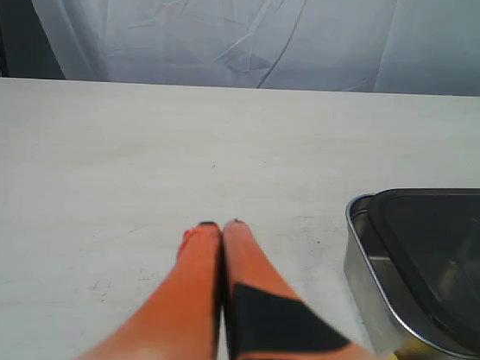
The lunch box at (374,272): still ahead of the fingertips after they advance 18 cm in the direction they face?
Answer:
No.
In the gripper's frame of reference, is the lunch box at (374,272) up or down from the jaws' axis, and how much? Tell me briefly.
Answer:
Go 11.3 cm down.
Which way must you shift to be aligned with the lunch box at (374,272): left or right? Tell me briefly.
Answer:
The lunch box at (374,272) lies to the gripper's right.
